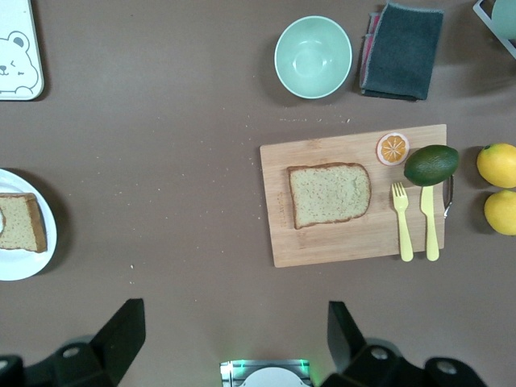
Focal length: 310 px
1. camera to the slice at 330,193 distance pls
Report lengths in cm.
55
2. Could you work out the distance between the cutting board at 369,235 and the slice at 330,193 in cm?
12
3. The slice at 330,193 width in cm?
14
